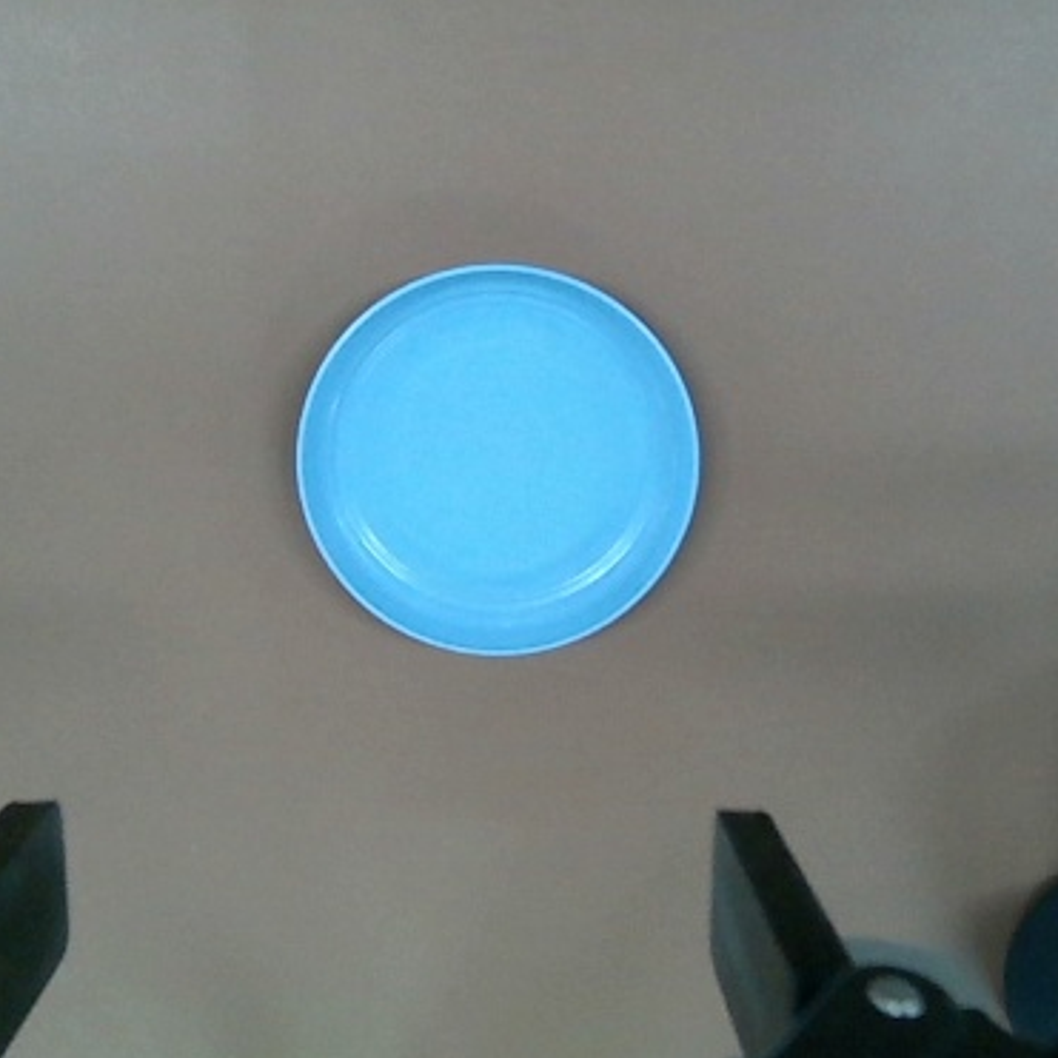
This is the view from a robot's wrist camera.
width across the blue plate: 200mm.
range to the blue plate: 562mm.
